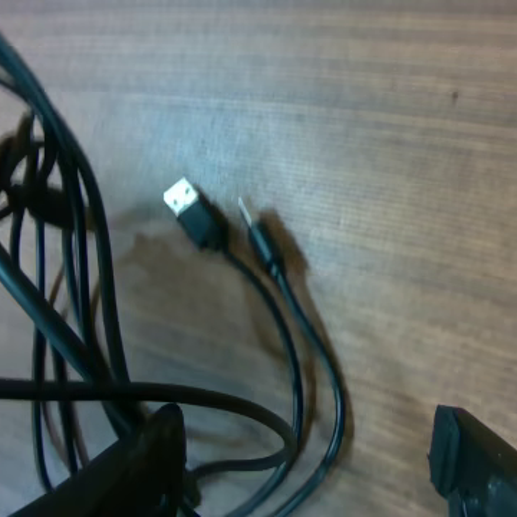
The up/down move of the end effector in its own frame that lines it up with the small plug at 264,246 is 0.004 m up.
For the fingertips to be even with the small plug at 264,246, the arm must advance 0.086 m.
The small plug at 264,246 is positioned to the gripper's left.
